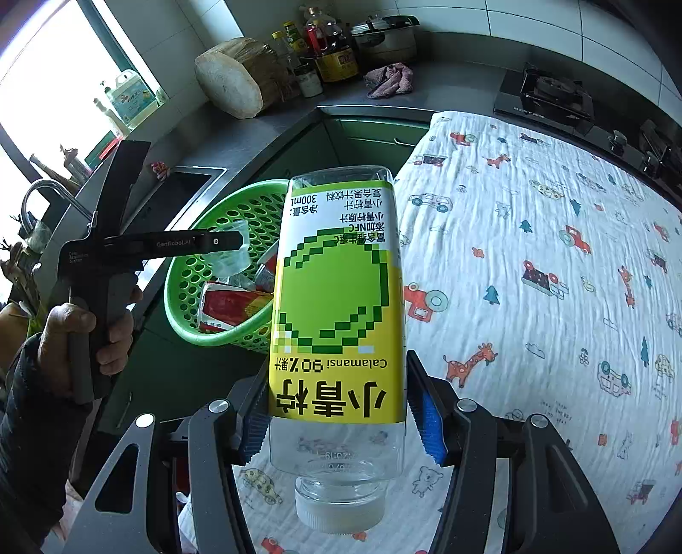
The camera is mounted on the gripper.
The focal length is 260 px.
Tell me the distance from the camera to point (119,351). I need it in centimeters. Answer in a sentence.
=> That's 16.0 centimeters.
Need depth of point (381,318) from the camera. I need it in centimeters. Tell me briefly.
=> 8.8 centimeters, roughly.
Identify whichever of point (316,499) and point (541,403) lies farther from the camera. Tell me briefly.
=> Farther: point (541,403)
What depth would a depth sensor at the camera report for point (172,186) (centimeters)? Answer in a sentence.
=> It's about 70.6 centimeters away.
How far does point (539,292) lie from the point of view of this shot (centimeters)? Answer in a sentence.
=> The camera is 19.7 centimeters from point (539,292).
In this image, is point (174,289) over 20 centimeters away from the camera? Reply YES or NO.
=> YES.
